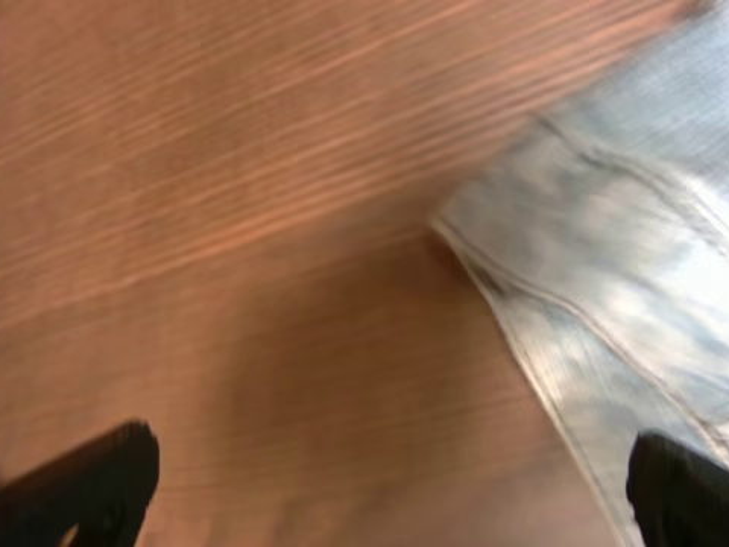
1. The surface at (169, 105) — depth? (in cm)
roughly 17.3 centimeters
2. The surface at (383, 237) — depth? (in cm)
roughly 15.6 centimeters
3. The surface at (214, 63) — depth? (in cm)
roughly 16.7 centimeters
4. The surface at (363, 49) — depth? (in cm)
roughly 15.3 centimeters
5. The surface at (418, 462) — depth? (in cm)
roughly 15.8 centimeters
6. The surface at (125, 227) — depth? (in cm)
roughly 18.2 centimeters
